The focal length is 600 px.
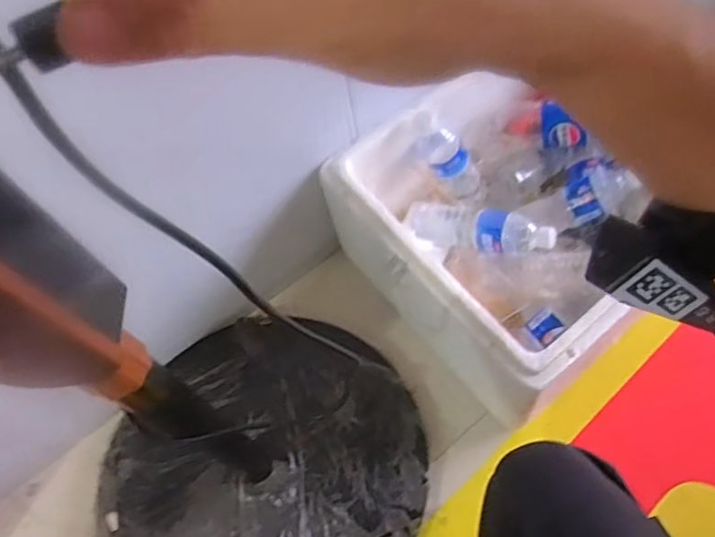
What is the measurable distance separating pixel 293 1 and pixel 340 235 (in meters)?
0.83

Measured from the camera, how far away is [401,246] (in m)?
0.75

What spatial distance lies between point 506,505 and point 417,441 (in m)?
0.24

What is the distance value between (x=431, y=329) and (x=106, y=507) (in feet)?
1.63

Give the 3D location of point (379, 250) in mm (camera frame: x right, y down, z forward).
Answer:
(32, -24, 806)

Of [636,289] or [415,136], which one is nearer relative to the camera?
[636,289]

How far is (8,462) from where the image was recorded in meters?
0.90

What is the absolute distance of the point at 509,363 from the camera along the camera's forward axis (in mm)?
664

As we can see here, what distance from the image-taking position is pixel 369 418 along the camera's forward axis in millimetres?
841

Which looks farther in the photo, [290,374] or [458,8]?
[290,374]

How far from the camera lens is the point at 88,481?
2.912 ft

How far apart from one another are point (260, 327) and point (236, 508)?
0.27m

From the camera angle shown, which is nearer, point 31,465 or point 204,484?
point 204,484

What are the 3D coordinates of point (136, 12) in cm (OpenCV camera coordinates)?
(-4.9, -5.8, 14.2)

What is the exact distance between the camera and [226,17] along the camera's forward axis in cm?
14.2

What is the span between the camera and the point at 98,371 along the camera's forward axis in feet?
1.24

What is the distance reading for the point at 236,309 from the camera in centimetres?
95.8

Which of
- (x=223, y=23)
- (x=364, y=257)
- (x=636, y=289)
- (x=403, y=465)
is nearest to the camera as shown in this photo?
(x=223, y=23)

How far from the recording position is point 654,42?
155 mm

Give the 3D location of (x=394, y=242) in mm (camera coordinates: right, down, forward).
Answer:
(48, -33, 758)

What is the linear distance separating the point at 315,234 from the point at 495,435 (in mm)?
425

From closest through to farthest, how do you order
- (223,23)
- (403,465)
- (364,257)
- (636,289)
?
1. (223,23)
2. (636,289)
3. (403,465)
4. (364,257)

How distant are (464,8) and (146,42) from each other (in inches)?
2.97
